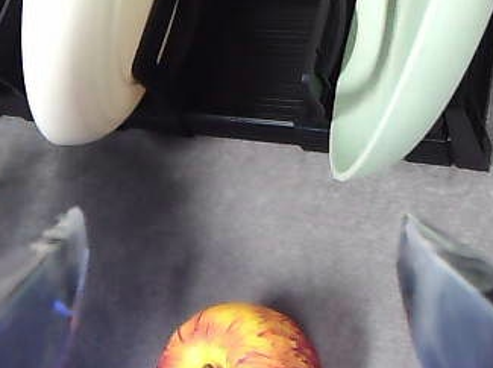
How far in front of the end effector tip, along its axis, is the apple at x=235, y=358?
approx. 0.115 meters

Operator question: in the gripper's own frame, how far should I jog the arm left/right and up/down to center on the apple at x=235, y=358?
left by 0.002 meters, down by 0.133 meters

